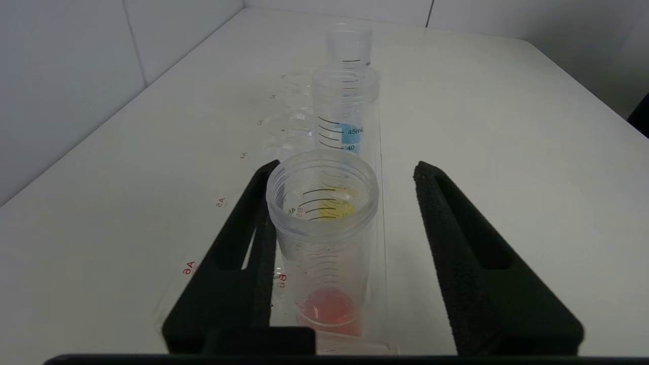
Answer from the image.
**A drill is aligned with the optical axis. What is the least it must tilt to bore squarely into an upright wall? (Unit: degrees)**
41°

